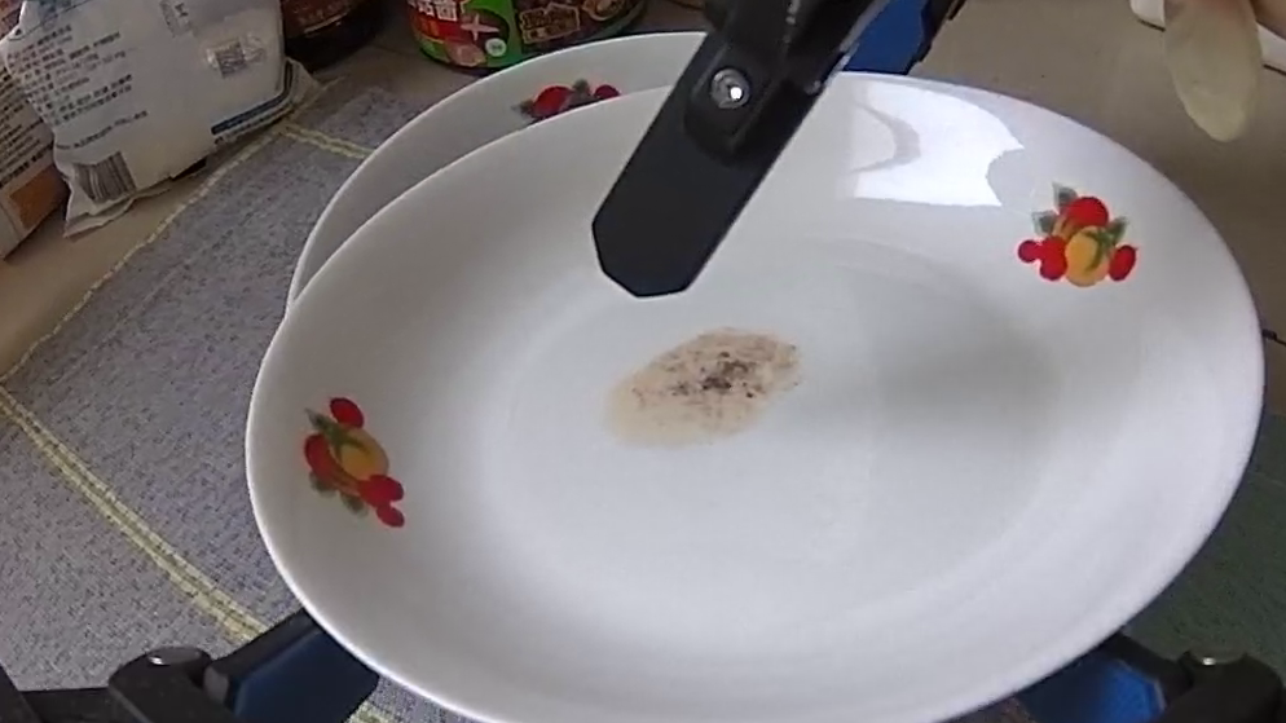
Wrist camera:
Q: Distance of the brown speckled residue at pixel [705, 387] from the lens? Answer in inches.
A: 7.1 inches.
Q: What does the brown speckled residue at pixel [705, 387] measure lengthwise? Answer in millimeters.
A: 38 millimeters.
